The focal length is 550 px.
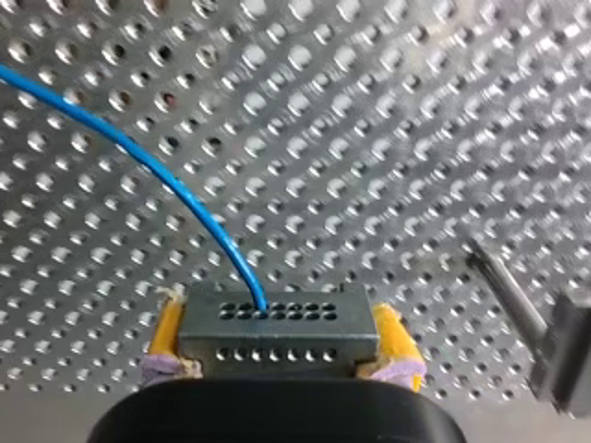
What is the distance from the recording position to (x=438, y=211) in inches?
11.11

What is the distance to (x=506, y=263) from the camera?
11.65 inches

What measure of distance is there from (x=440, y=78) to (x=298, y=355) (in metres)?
0.169

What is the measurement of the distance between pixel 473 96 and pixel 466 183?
42mm

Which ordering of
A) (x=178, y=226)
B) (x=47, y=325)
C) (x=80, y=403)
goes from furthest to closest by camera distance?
(x=80, y=403)
(x=47, y=325)
(x=178, y=226)

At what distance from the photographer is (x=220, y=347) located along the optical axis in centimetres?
12.6

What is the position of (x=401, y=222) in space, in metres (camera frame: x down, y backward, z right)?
(0.001, -0.283, 0.053)

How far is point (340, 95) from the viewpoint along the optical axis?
0.253m

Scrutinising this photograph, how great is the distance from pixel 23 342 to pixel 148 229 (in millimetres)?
105

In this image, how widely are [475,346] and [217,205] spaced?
168mm

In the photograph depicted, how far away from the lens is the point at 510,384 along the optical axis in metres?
0.333

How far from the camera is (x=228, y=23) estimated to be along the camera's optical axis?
0.778ft

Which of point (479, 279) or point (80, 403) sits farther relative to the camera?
point (80, 403)

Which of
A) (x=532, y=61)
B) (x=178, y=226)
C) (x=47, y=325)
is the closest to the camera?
(x=532, y=61)

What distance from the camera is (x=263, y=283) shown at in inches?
11.64

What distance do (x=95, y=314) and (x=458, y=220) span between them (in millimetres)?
199

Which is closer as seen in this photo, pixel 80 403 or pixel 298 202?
pixel 298 202

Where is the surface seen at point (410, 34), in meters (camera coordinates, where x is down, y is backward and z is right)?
(-0.080, -0.243, 0.049)

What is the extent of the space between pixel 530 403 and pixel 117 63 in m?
0.300

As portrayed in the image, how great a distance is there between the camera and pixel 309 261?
0.953 ft

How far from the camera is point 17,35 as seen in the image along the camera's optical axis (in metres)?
0.235

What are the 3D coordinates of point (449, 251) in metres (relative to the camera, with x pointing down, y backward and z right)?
(0.016, -0.291, 0.080)

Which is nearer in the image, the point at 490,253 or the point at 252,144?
the point at 252,144
